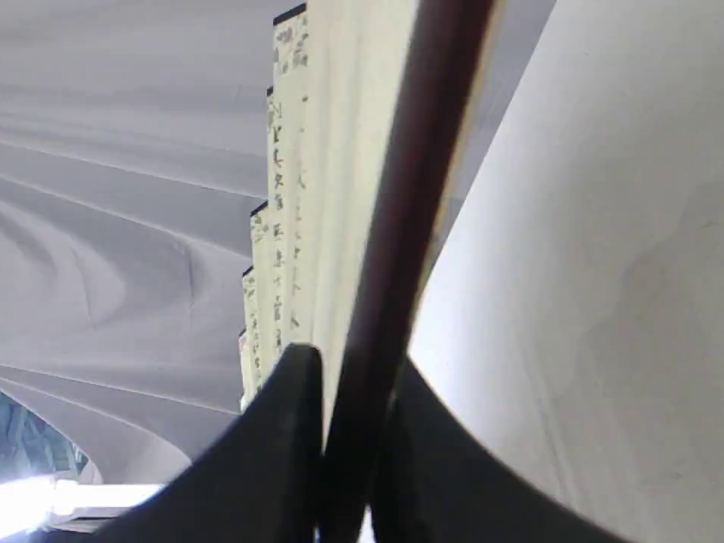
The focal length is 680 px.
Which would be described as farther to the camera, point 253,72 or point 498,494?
point 253,72

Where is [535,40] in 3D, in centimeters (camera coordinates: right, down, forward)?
(10.7, -14.2, 41.9)

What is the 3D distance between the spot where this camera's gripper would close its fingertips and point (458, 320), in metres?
0.41

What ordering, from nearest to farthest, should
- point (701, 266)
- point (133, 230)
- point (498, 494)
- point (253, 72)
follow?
1. point (498, 494)
2. point (701, 266)
3. point (253, 72)
4. point (133, 230)

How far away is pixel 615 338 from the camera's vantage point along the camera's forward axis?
0.32m

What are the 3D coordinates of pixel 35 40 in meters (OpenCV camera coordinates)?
(-0.570, -0.403, 1.172)

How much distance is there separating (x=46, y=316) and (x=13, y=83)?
0.82 meters

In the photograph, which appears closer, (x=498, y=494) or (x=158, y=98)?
(x=498, y=494)

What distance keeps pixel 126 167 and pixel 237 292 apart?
1.695 feet

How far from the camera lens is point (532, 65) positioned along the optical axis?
1.379ft

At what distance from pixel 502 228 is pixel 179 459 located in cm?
227.0

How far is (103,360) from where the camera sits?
205.8 cm

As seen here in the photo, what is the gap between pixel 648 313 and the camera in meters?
0.29

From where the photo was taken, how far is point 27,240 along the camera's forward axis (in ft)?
5.17

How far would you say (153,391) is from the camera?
2191 millimetres

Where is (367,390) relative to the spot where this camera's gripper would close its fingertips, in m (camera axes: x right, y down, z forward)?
(0.003, -0.007, -0.028)

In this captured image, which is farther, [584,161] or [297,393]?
[584,161]

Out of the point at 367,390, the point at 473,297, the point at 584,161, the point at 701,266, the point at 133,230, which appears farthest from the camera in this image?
the point at 133,230

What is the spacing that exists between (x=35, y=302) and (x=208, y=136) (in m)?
0.79

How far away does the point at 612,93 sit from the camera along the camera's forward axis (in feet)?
1.10

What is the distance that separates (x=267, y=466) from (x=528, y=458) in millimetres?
345

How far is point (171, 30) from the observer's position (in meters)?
1.19

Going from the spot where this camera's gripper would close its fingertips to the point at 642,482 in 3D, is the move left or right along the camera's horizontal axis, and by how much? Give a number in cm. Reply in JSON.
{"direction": "right", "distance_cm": 11.9}

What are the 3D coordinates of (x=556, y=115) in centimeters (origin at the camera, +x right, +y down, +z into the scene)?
(11.0, -8.9, 38.7)

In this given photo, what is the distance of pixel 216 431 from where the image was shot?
2.35 m

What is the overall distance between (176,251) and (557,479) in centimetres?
140.9

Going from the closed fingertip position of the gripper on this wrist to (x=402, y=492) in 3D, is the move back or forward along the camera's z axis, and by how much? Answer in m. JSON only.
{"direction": "back", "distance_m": 0.042}
